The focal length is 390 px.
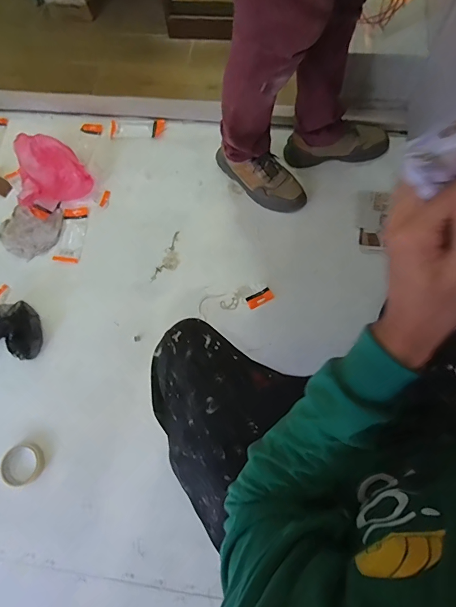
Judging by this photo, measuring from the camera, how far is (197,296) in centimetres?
100.2

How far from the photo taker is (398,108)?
3.578 ft

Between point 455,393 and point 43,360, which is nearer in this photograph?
point 455,393

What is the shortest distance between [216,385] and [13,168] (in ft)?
3.256

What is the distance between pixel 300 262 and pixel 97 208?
0.589 meters

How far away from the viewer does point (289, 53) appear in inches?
26.23

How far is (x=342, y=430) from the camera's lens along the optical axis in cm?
33.3

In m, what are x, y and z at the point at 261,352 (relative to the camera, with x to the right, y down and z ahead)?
(0.083, 0.121, 0.949)

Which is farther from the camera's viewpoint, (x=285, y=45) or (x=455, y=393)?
(x=285, y=45)

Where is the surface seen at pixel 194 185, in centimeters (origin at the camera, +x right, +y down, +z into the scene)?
(-9.6, -34.1, 111.8)

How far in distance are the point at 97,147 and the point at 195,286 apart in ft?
1.799

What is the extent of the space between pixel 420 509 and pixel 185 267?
82.6 cm

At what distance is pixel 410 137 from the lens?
3.658ft

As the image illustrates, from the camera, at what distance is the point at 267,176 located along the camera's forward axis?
1031 mm

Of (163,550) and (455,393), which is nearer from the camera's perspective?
(455,393)

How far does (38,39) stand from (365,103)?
169.3 centimetres

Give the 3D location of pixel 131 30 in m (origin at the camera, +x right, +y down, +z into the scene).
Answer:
(-0.471, -1.335, 1.887)

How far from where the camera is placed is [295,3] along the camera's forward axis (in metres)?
0.576

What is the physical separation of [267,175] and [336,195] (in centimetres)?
20.9

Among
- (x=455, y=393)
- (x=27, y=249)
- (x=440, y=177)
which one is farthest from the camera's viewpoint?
(x=27, y=249)

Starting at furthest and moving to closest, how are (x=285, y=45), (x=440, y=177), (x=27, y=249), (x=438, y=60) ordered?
(x=27, y=249)
(x=438, y=60)
(x=285, y=45)
(x=440, y=177)

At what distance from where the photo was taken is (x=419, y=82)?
987 mm

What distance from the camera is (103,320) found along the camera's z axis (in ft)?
3.265
